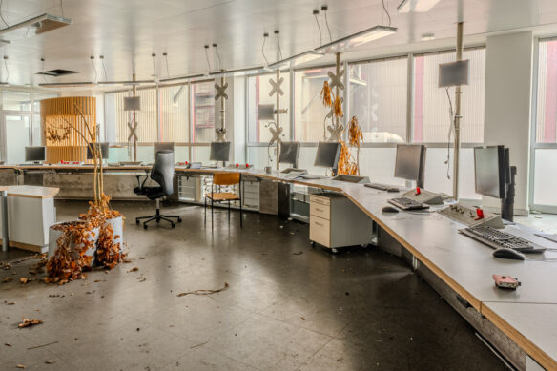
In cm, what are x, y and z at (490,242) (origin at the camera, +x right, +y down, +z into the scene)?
(113, 30, 215)

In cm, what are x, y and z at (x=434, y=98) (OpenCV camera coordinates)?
(327, -187, 826)

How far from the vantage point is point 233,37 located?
6.81 metres

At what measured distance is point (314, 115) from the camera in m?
9.43

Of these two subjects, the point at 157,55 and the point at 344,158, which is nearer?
the point at 344,158

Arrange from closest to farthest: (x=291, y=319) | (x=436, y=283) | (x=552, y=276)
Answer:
(x=552, y=276) < (x=291, y=319) < (x=436, y=283)

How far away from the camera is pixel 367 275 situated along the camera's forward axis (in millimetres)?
4242

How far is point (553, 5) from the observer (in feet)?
18.4

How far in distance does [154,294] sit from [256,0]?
394 cm

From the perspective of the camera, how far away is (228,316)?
3.18m

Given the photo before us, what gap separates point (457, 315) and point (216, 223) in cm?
445

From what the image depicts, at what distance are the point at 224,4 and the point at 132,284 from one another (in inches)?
152

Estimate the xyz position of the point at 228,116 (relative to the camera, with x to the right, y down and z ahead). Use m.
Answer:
(-1.45, -1.95, 10.56)

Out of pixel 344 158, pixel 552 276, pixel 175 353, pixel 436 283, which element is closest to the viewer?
pixel 552 276

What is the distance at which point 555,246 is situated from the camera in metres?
2.16

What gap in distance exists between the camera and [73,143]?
848cm

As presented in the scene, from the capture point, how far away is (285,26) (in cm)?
622

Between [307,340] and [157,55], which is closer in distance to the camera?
[307,340]

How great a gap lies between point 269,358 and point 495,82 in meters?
6.98

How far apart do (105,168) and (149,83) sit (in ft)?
8.31

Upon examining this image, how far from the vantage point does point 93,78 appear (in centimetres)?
1042

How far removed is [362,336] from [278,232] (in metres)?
3.42

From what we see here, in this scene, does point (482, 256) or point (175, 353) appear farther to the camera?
point (175, 353)
